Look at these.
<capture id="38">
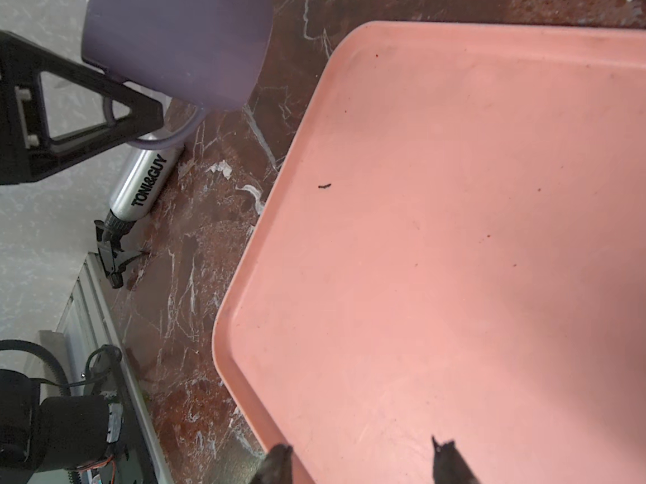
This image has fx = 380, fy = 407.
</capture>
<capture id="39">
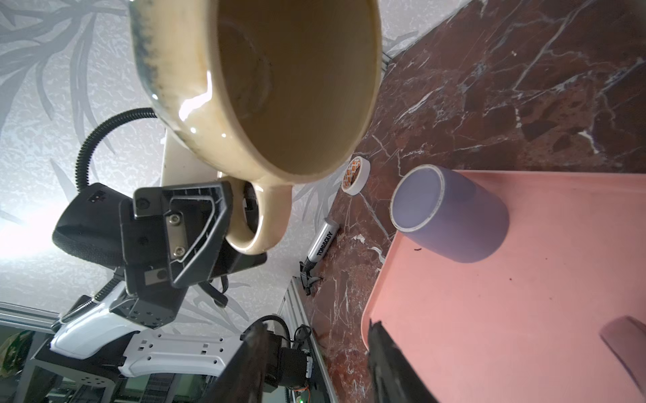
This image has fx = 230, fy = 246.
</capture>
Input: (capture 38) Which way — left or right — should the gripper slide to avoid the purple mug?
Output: right
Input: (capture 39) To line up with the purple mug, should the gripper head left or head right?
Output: right
